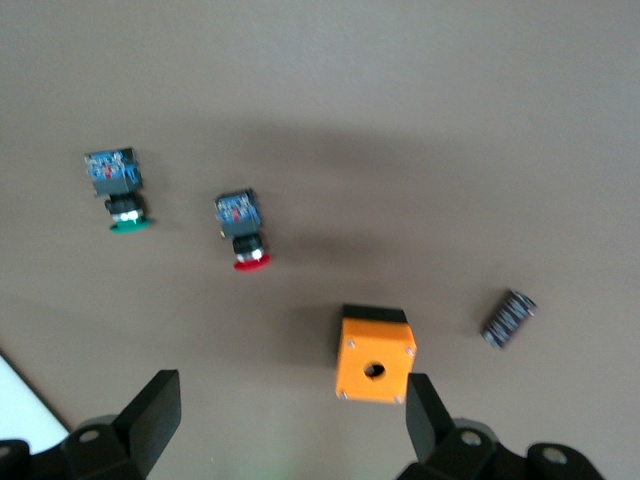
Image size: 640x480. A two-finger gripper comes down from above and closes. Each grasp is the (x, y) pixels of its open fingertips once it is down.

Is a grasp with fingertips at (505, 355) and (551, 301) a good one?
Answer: No

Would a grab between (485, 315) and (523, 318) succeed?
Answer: Yes

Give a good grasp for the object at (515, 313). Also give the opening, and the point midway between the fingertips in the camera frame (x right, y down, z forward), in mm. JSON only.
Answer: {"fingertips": [[481, 342], [532, 289]], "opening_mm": 84, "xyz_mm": [207, 85, 433]}

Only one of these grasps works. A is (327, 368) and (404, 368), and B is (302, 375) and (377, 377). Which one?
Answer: A

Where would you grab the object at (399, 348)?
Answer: [[332, 335], [403, 364]]

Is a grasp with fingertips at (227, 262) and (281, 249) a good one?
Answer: Yes

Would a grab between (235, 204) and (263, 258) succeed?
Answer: No

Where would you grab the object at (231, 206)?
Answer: [[219, 231], [272, 220]]

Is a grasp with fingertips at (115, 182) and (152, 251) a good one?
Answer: No

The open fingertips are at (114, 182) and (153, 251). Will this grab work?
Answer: No

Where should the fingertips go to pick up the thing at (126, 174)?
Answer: [[105, 142], [147, 228]]

